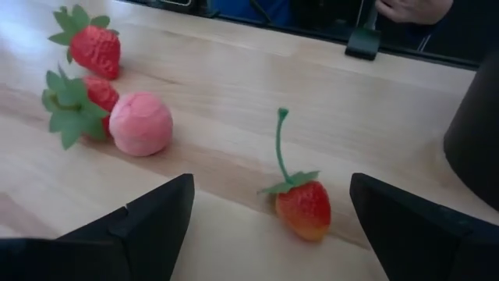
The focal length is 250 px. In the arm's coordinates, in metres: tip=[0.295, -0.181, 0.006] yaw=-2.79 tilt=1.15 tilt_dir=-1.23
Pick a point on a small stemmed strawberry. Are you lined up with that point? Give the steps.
Small stemmed strawberry: at (303, 210)
Spot straight below the gripper: (274, 191)
Gap right in the image ≈ 0.012 m
Gap up in the image ≈ -0.011 m
Image right, in the arm's axes = (cos(yaw), sin(yaw)) = (cos(-2.79), sin(-2.79)) = (-0.939, -0.344)
Image up, in the arm's axes = (-sin(yaw), cos(yaw)) = (0.344, -0.939)
Move = gap right × image right + gap up × image up = 0.012 × (-0.939, -0.344) + (-0.011) × (0.344, -0.939) = (-0.015, 0.006) m
Goal = tip + move = (0.295, -0.181) + (-0.015, 0.006) = (0.280, -0.175) m
Distance to move = √((-0.015)² + 0.006²) = 0.016 m
Lined up (within 0.02 m)? 0.016 < 0.02, so yes
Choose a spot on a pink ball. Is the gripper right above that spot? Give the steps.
Pink ball: at (140, 123)
Spot straight below the gripper: (274, 191)
Gap right in the image ≈ -0.065 m
Gap up in the image ≈ 0.030 m
Image right, in the arm's axes = (cos(yaw), sin(yaw)) = (cos(-2.79), sin(-2.79)) = (-0.939, -0.344)
Image up, in the arm's axes = (-sin(yaw), cos(yaw)) = (0.344, -0.939)
Move = gap right × image right + gap up × image up = -0.065 × (-0.939, -0.344) + 0.030 × (0.344, -0.939) = (0.071, -0.006) m
Goal = tip + move = (0.295, -0.181) + (0.071, -0.006) = (0.366, -0.187) m
Distance to move = √(0.071² + (-0.006)²) = 0.071 m
Lined up (within 0.02 m)? 0.071 ≥ 0.02, so no
